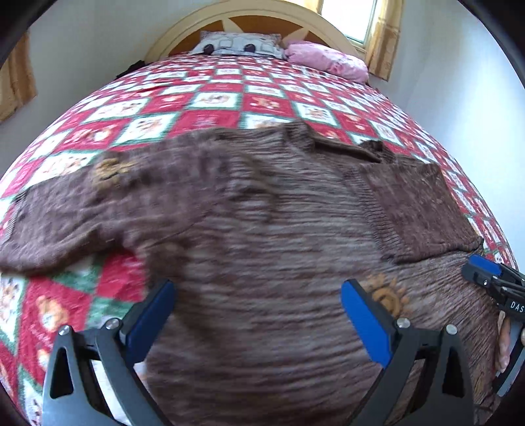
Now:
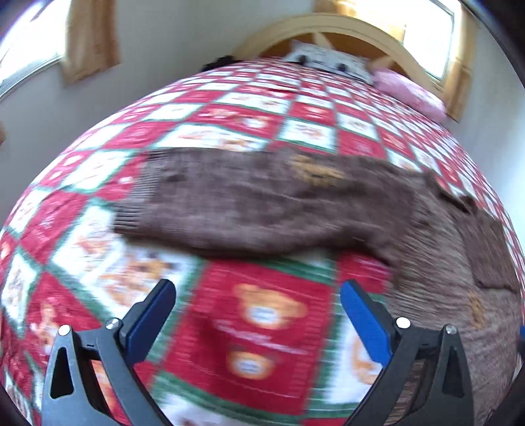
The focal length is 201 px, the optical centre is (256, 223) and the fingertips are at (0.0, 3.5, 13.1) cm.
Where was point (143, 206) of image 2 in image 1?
[3, 246]
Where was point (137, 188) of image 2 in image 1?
[7, 231]
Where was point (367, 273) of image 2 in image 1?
[127, 277]
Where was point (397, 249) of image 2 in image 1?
[171, 241]
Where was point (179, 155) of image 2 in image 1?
[31, 193]
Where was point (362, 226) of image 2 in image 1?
[115, 225]
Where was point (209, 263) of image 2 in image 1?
[29, 281]
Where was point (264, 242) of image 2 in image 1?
[42, 260]
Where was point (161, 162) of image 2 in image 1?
[21, 203]
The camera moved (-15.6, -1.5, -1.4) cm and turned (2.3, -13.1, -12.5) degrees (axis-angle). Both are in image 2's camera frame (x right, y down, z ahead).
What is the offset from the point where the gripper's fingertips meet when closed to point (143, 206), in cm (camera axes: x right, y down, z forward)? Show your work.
Match in image 1: (3, 246)
Lens distortion: too large to triangulate
Estimated depth ≈ 15.1 cm
Right of the camera ≈ -9.6 cm
Down from the camera ≈ -1.4 cm
Offset = (right, down, depth) − fingertips = (-9.6, -1.4, 15.1) − (0.0, 3.5, 13.1) = (-9.6, -4.9, 2.0) cm
Between the fingers? no
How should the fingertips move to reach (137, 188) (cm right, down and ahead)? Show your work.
Match in image 1: (7, 231)
Lens distortion: too large to triangulate
Estimated depth ≈ 17.0 cm
Right of the camera ≈ -11.6 cm
Down from the camera ≈ -3.4 cm
Offset = (right, down, depth) − fingertips = (-11.6, -3.4, 17.0) − (0.0, 3.5, 13.1) = (-11.6, -6.9, 3.9) cm
Between the fingers? no
